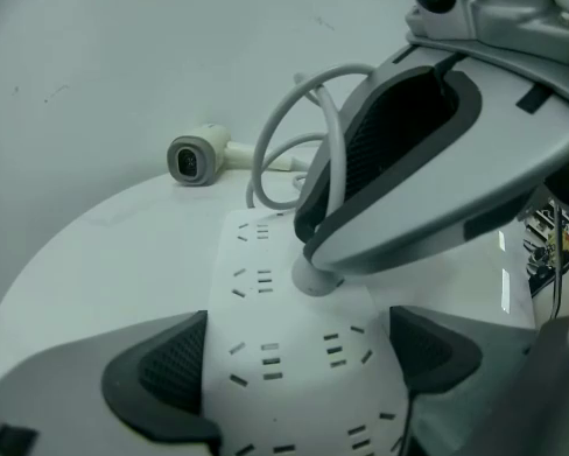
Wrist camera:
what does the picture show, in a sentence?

it shows robot gripper parts around a white power strip on a white table, with a hair dryer in the background.

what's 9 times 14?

it's 126

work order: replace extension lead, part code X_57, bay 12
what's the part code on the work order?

the part code is X_57.

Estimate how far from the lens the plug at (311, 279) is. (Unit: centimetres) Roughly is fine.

9

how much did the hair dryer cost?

can't tell from a photo

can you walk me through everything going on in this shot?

a white power strip with lots of sockets lies on a white table with a curved edge, and grey and white gripper parts reach in from the sides. a pale cable loops around behind the strip, and a light-coloured hair dryer lies further back near a plain wall. the whole picture has a slightly greenish tint.

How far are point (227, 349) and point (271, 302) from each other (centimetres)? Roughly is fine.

3

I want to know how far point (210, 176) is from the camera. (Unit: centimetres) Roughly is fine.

24

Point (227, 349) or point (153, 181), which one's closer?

point (227, 349)

